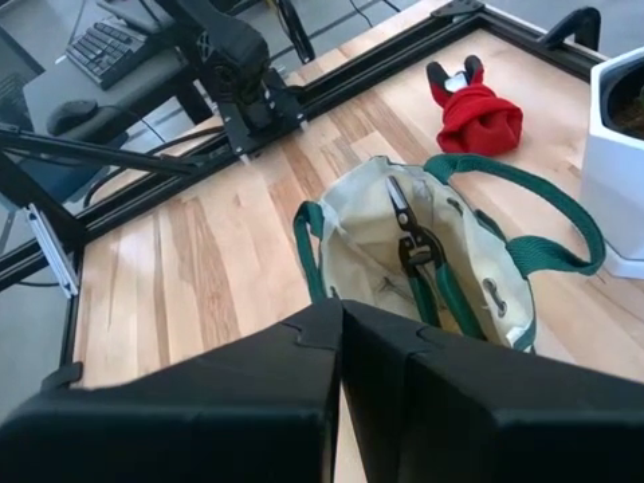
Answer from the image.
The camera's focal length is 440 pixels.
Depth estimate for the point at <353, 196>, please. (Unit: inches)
14 inches.
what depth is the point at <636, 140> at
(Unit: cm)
29 centimeters.
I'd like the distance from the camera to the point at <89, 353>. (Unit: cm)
54 centimeters.
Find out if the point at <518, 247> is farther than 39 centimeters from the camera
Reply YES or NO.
NO.
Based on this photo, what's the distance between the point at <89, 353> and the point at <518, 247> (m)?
0.52 meters.
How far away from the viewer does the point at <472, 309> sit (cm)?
33 centimeters.
